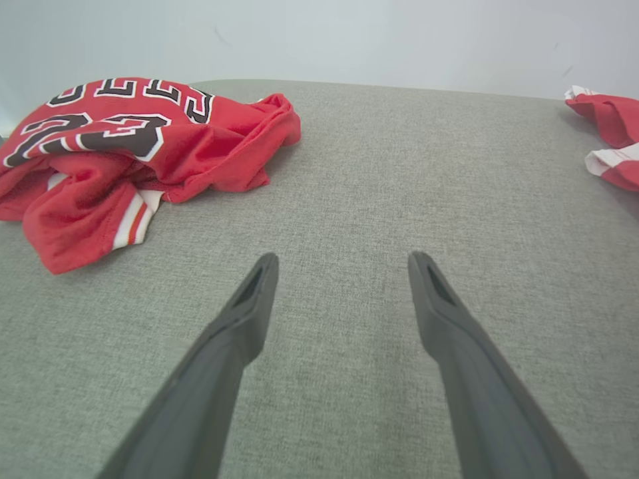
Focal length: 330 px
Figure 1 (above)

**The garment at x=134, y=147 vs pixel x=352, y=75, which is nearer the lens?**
The garment at x=134, y=147, I think.

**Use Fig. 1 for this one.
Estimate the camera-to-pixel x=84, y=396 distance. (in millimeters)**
Approximately 145 millimeters.

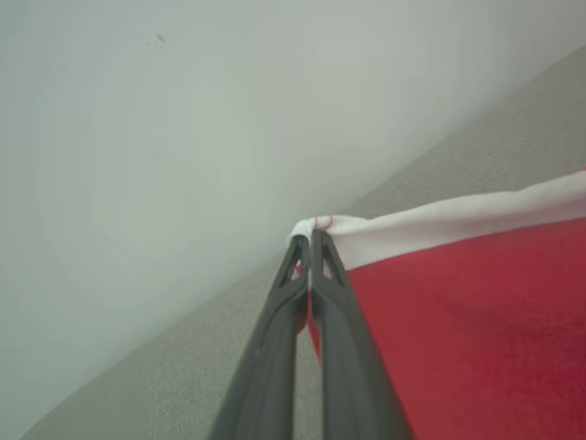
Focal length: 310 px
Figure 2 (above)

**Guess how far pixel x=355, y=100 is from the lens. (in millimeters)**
Somewhere near 488 millimeters.

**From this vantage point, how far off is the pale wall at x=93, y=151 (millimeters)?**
Roughly 382 millimeters from the viewpoint.

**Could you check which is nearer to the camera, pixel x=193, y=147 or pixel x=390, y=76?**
Going with pixel x=193, y=147.

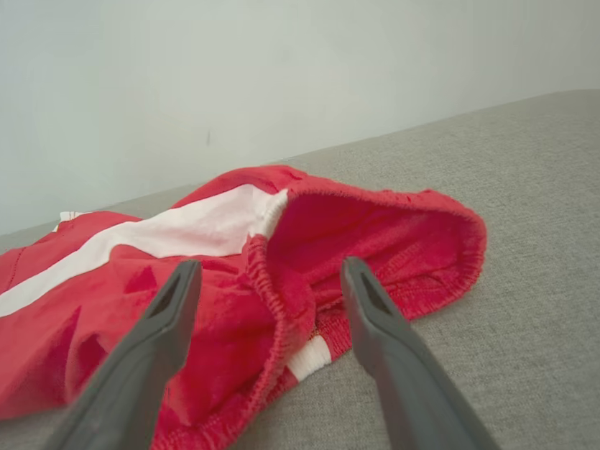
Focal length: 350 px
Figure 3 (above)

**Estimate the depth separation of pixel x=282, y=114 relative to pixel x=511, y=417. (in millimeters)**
Pixel x=282, y=114 is 406 millimeters farther back.

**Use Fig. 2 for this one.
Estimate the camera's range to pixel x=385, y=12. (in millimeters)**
Roughly 458 millimeters from the viewpoint.

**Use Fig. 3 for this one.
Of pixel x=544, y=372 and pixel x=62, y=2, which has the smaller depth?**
That's pixel x=544, y=372.

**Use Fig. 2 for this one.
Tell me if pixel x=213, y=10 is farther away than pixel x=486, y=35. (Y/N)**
N.

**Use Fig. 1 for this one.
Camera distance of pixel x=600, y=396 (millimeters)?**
125 millimeters from the camera.

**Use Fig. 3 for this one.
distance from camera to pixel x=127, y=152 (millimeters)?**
Somewhere near 544 millimeters.

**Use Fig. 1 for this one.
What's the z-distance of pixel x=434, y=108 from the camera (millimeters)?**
Depth: 326 millimeters.

